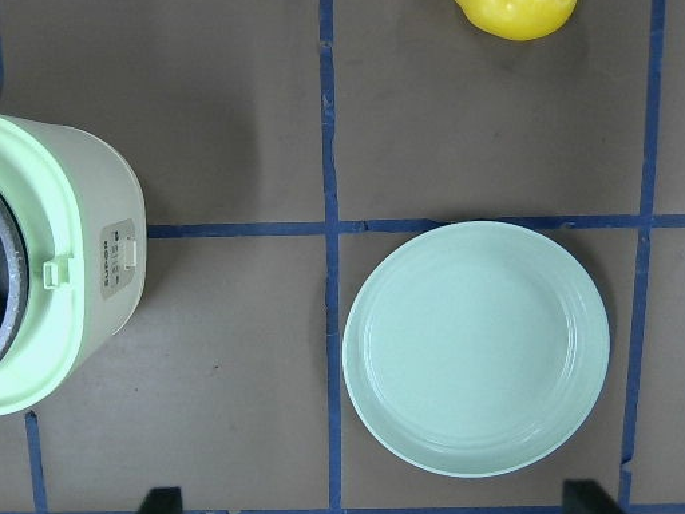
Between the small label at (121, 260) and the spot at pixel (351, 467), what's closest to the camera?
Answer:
The small label at (121, 260)
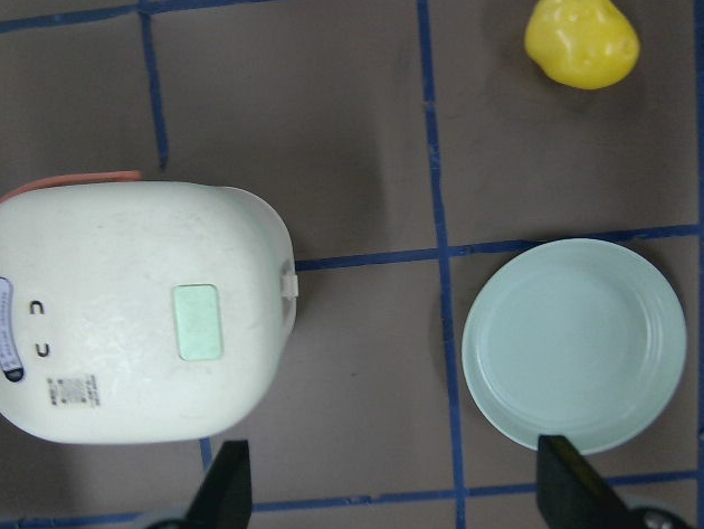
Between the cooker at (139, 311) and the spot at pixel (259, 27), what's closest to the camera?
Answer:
The cooker at (139, 311)
